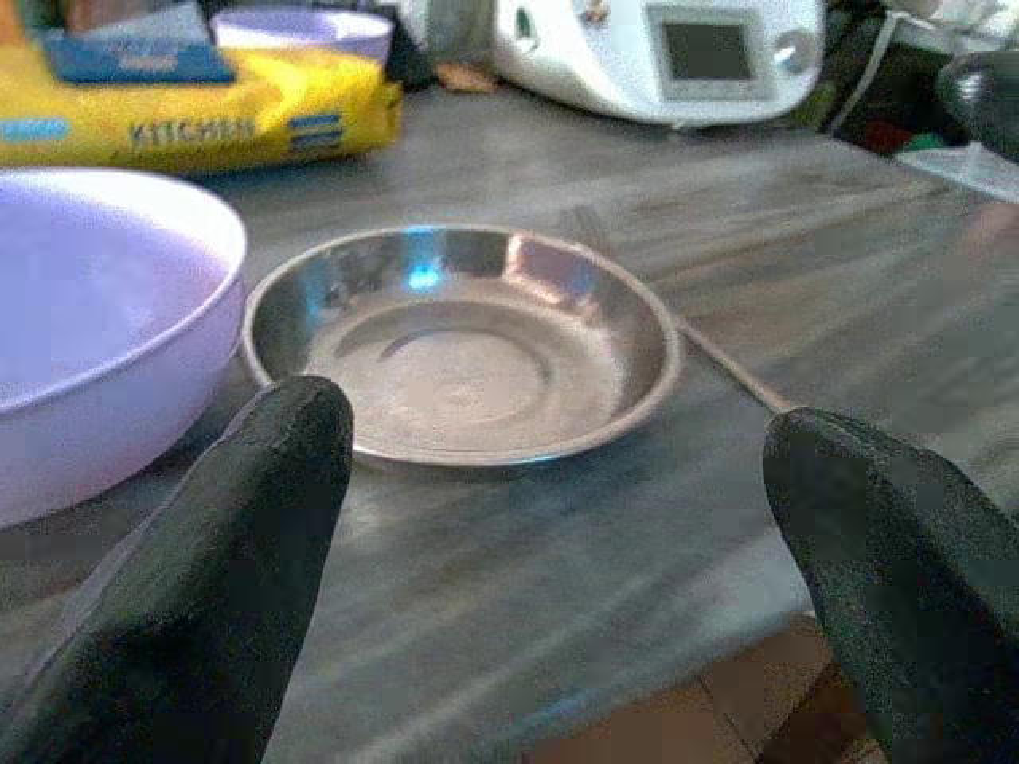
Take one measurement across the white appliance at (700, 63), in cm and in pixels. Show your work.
Real size: about 31.1 cm
Edge pixels: (494, 63), (820, 63)
Apparent size = 820 - 494 = 326 px
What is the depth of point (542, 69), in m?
0.576
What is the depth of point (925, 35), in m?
0.712
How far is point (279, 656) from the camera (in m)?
0.073
